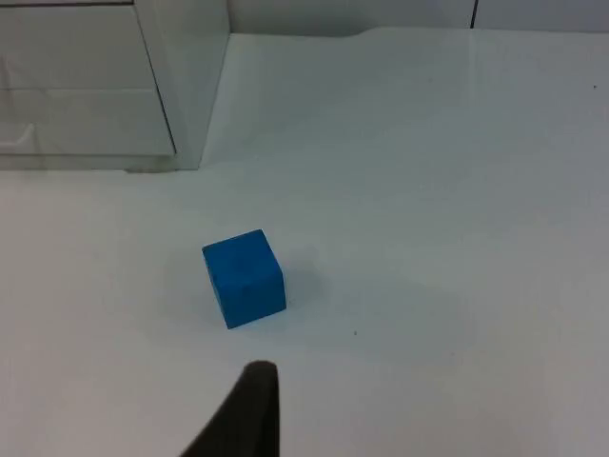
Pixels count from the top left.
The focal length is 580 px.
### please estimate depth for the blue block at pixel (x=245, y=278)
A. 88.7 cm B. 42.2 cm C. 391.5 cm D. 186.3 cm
B.

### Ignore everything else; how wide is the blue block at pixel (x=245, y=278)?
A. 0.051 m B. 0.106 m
A.

